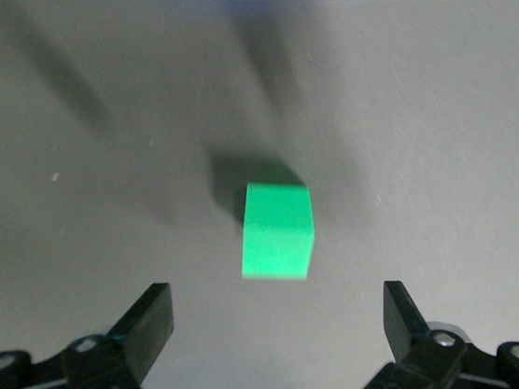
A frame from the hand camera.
**Question:** Jaw opening for the green cube (centimetres)? Tell me briefly.
**Answer:** The breadth of the green cube is about 3.5 centimetres.

**Question:** Longest visible extent of the green cube (centimetres)? Tell me briefly.
**Answer:** At its longest, the green cube measures roughly 5.1 centimetres.

